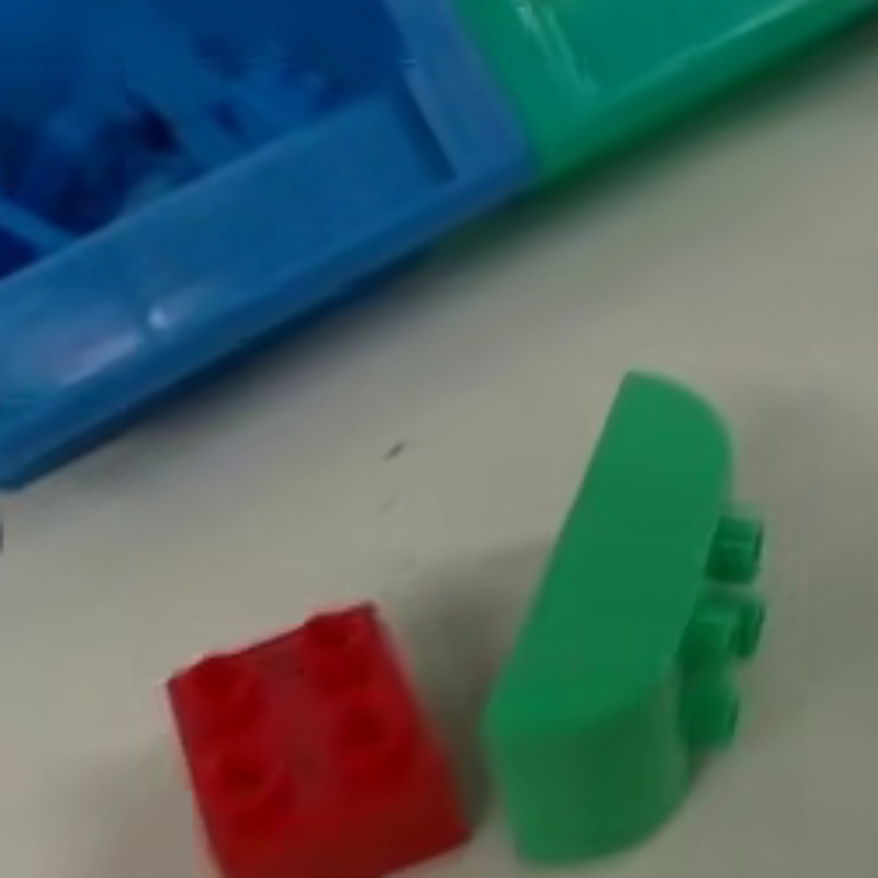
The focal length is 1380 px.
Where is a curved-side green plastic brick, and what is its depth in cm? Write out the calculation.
Location: (610, 620)
Edge pixels: (547, 866), (729, 434)
Span in pixels = √((729 - 547)² + (866 - 434)²) = 469 px
Physical span ≈ 6.5 cm
Depth = focal length × physical span / span in pixels = 1380 × 6.5 / 469 = 19.1 cm
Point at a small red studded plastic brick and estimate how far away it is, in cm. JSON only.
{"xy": [313, 760], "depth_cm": 18.3}
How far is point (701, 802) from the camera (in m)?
0.18
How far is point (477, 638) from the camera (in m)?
0.21
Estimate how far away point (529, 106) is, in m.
0.25
